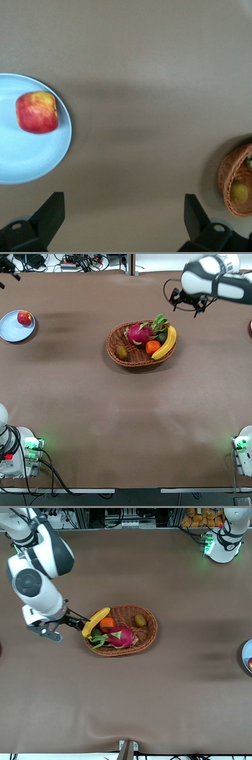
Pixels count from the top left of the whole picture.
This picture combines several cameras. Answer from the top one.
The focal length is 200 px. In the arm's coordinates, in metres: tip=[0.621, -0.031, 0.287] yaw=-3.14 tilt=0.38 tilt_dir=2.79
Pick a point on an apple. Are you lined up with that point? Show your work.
Apple: at (37, 112)
Where the gripper would land: (84, 130)
Offset right in the image ≈ -0.078 m
Offset up in the image ≈ 0.053 m
Image right, in the arm's axes = (cos(yaw), sin(yaw)) = (cos(-3.14), sin(-3.14)) = (-1.000, -0.002)
Image up, in the arm's axes = (-sin(yaw), cos(yaw)) = (0.002, -1.000)
Move = offset right · image right + offset up · image up = -0.078 · (-1.000, -0.002) + 0.053 · (0.002, -1.000) = (0.078, -0.053) m
New position = tip + move = (0.621, -0.031) + (0.078, -0.053) = (0.699, -0.084) m
Distance to move = √(0.078² + (-0.053)²) = 0.094 m
Lined up (within 0.02 m)? 0.094 ≥ 0.02, so no
